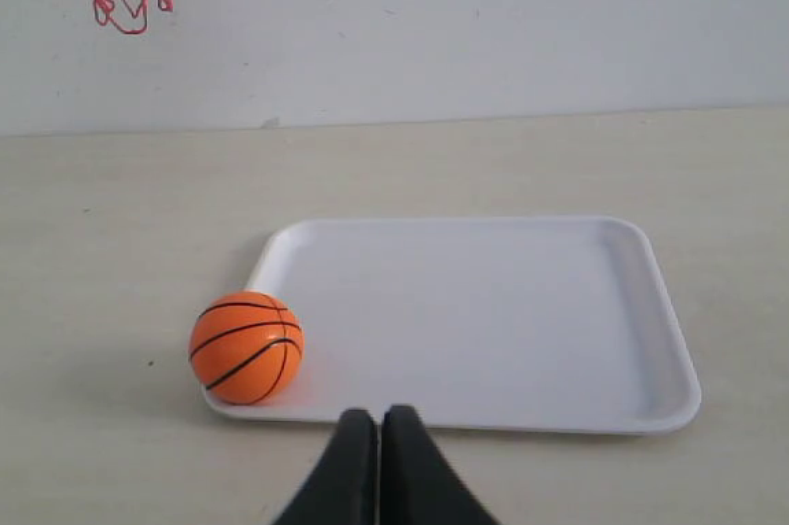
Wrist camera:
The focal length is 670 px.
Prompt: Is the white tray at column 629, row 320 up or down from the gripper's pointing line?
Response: Down.

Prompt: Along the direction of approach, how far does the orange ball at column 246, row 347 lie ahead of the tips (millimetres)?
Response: Around 204 millimetres.

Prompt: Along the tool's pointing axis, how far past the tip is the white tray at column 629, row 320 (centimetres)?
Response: Around 25.6 centimetres.

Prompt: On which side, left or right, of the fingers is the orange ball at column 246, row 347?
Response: Left.

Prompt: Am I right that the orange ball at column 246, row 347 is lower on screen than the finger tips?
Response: No.

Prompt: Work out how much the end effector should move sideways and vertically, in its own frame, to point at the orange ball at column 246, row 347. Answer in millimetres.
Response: Left by 64 millimetres; down by 79 millimetres.

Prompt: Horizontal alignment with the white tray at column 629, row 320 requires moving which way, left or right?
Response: Right.

